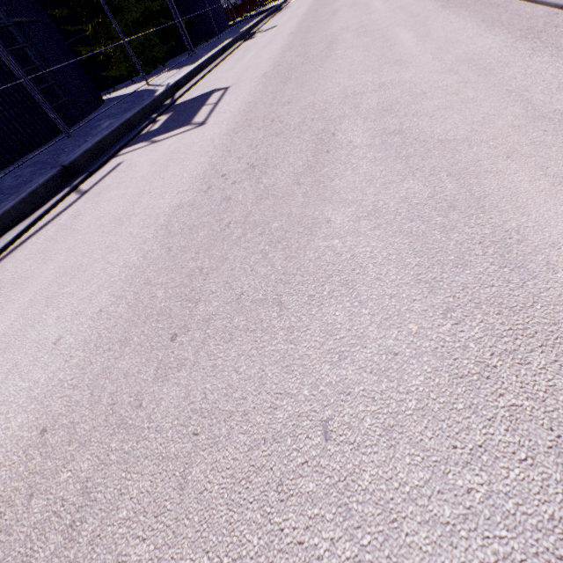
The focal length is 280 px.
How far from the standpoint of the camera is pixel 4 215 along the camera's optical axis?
12.8 ft

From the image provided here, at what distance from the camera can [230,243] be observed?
2.03 metres

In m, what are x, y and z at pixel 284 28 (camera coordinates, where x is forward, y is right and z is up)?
(10.90, 0.12, 9.79)

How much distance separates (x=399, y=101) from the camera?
9.03 feet

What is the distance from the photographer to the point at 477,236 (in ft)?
4.51

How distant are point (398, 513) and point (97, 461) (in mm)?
1211

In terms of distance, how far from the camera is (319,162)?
7.98 ft

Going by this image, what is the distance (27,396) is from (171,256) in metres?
1.19

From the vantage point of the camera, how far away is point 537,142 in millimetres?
1692

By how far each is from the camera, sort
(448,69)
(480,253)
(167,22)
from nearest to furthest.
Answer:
1. (480,253)
2. (448,69)
3. (167,22)

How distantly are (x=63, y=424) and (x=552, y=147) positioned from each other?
3.06 metres

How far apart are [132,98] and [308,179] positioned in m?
11.6

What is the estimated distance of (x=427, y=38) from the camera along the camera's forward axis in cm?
388

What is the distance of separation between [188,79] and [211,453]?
10505mm

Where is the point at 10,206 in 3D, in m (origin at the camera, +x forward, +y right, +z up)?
(3.98, -3.83, 1.06)

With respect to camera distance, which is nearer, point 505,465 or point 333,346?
point 505,465

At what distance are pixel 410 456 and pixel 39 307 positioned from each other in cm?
279

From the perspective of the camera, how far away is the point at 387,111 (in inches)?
106

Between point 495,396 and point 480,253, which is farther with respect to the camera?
point 480,253

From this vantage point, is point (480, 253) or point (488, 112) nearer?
point (480, 253)

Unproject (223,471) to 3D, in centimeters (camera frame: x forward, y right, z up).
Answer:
(103, -21, -69)

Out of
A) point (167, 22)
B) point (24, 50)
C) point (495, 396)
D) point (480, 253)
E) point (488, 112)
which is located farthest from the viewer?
point (167, 22)

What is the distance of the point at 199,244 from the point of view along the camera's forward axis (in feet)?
7.09
